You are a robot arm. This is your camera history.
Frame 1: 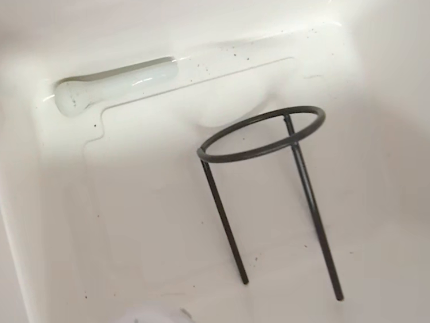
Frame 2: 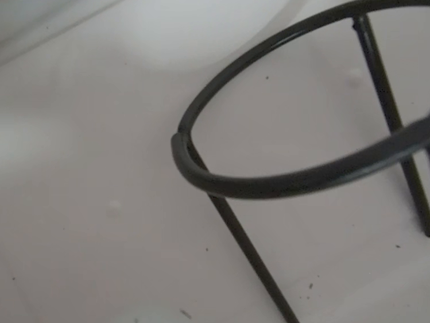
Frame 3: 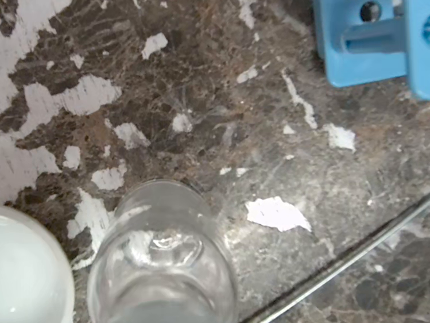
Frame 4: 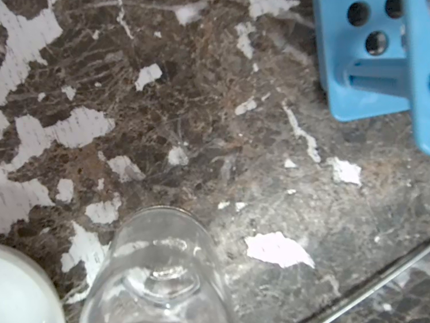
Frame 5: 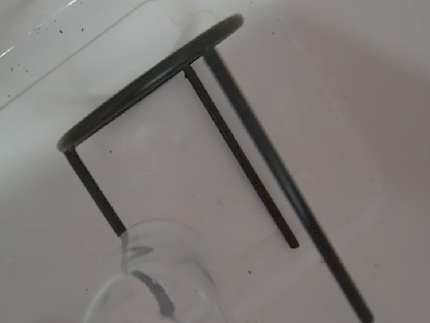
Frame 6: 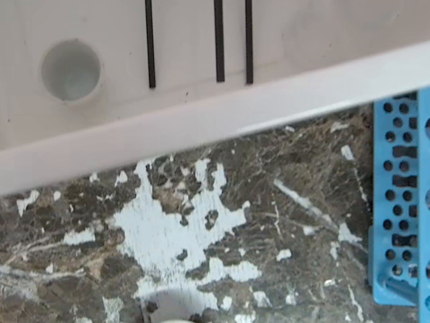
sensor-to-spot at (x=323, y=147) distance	12 inches
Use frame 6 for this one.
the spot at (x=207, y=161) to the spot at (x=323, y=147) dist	3 inches
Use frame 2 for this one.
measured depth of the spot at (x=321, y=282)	8 inches
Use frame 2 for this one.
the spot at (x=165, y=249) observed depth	7 inches
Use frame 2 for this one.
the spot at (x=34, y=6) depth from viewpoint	5 inches
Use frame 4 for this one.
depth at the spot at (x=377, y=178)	6 inches
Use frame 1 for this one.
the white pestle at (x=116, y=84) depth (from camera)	11 inches
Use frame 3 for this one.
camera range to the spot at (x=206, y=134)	6 inches
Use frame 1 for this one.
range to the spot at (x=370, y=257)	14 inches
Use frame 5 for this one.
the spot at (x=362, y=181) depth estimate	9 inches
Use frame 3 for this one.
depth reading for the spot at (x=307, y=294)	7 inches
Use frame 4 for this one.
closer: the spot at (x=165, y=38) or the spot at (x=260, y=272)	the spot at (x=165, y=38)
